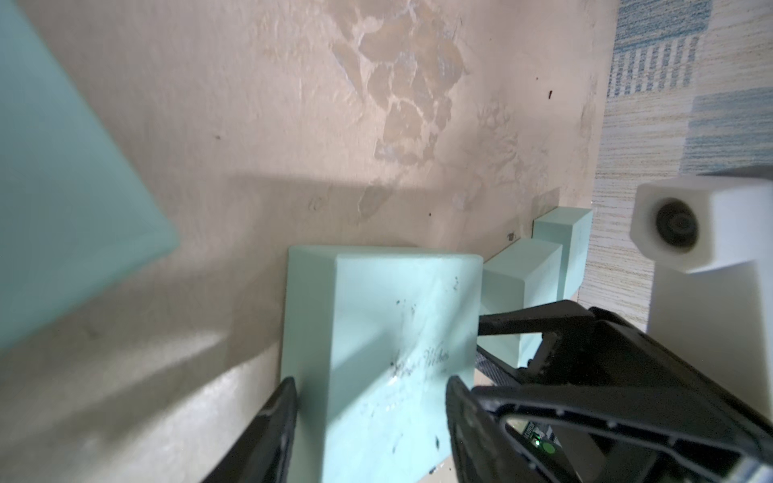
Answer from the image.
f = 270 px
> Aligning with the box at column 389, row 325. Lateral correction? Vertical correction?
0.2 inches to the right, 0.6 inches up.
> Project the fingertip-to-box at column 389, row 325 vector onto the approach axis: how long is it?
0.4 inches.
